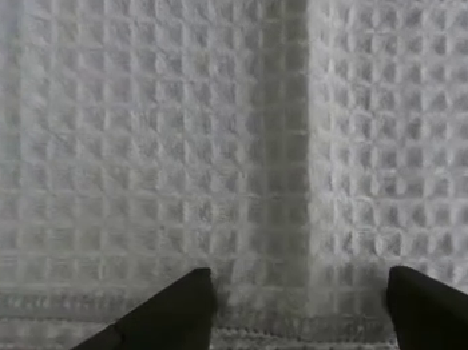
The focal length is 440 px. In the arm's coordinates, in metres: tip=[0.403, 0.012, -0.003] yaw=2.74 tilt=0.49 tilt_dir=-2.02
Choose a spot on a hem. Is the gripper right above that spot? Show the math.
Hem: at (272, 327)
Spot straight below the gripper: (308, 285)
Offset right in the image ~ -0.009 m
Offset up in the image ~ -0.010 m
Image right, in the arm's axes = (cos(yaw), sin(yaw)) = (cos(2.74), sin(2.74)) = (-0.920, 0.391)
Image up, in the arm's axes = (-sin(yaw), cos(yaw)) = (-0.391, -0.920)
Move = offset right * image right + offset up * image up = -0.009 * (-0.920, 0.391) + (-0.010) * (-0.391, -0.920) = (0.012, 0.006) m
Target = tip + move = (0.403, 0.012) + (0.012, 0.006) = (0.415, 0.018) m
Distance to move = sqrt(0.012**2 + 0.006**2) = 0.013 m
Lined up (within 0.02 m)? 0.013 < 0.02, so yes
